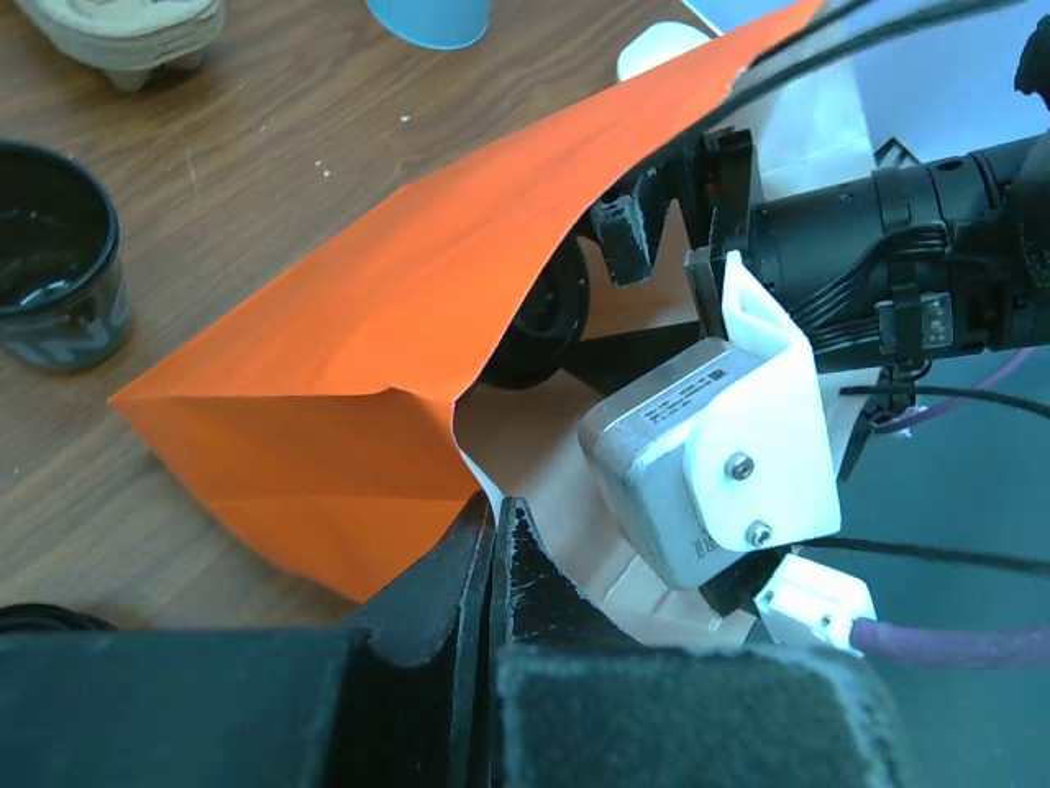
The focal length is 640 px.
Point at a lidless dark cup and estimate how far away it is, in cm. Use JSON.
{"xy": [63, 299], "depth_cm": 27.6}
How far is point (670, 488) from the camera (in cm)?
12.5
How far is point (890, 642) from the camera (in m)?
0.125
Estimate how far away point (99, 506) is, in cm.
33.4
